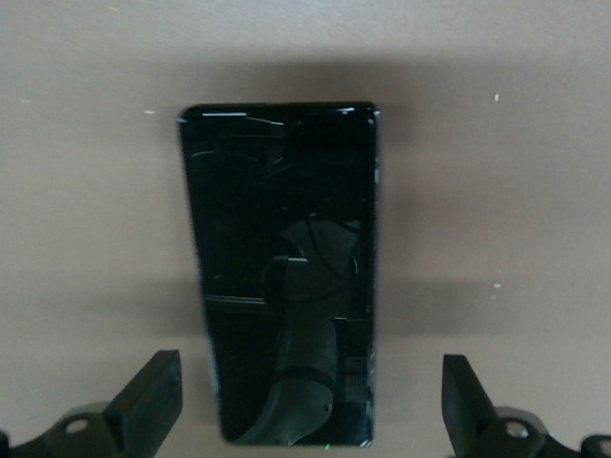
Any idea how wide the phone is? Somewhere near 6.9 centimetres.
